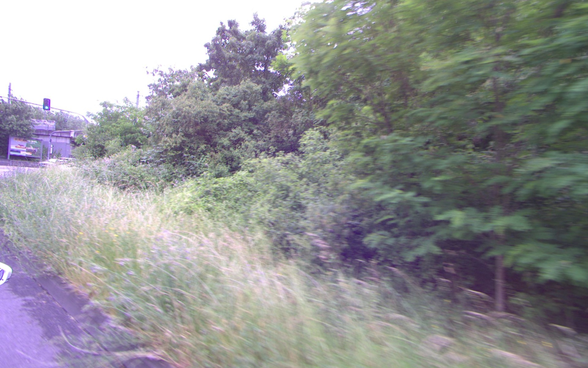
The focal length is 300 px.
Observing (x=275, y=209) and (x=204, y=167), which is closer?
(x=275, y=209)

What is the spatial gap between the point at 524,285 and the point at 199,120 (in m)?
10.8

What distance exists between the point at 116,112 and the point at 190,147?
17822mm

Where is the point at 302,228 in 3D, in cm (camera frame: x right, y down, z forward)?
(12, 58, 504)

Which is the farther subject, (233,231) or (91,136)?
(91,136)

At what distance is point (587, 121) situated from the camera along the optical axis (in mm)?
2079

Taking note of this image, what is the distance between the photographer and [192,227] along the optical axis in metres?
5.35

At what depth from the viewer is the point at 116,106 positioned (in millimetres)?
26409

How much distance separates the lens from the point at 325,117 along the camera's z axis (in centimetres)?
504

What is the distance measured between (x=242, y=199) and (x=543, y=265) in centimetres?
560

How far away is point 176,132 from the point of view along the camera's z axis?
42.9 ft

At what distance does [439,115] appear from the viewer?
290cm

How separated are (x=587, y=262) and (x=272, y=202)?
4.60 metres

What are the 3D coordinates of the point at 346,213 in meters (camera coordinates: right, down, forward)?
(0.66, 0.26, 3.87)

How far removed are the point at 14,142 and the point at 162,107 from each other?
154 ft

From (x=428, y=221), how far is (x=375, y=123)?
6.92ft

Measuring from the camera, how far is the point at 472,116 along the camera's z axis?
8.88 feet

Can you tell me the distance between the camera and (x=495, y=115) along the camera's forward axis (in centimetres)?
254

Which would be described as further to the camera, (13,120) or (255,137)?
(13,120)

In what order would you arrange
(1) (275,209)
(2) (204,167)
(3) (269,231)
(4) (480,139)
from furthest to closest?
1. (2) (204,167)
2. (1) (275,209)
3. (3) (269,231)
4. (4) (480,139)

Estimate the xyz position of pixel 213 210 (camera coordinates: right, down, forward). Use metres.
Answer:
(-1.79, 0.38, 6.61)

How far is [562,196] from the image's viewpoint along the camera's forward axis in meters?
2.42

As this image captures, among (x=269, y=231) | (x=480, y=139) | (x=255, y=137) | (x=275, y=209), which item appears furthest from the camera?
(x=255, y=137)
